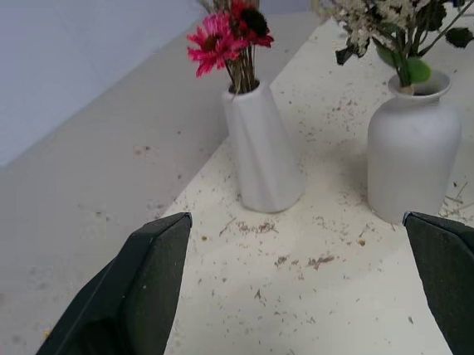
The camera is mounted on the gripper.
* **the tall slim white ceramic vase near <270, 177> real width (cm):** 6.0
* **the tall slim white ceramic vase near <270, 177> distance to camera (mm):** 335
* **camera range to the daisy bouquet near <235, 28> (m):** 0.256
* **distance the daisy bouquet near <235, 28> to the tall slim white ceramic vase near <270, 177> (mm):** 140
